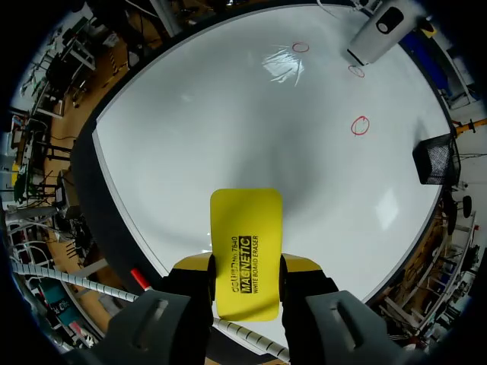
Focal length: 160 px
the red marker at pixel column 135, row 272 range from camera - 185 mm.
